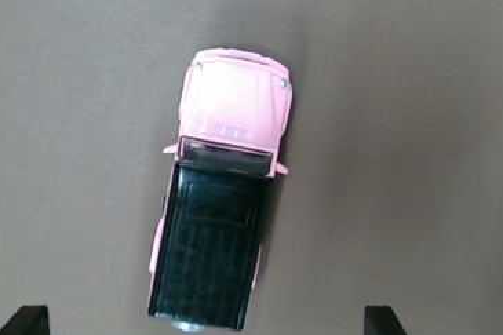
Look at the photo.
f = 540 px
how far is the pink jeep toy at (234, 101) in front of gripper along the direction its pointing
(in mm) 87 mm
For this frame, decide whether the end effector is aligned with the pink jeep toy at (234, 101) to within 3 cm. no
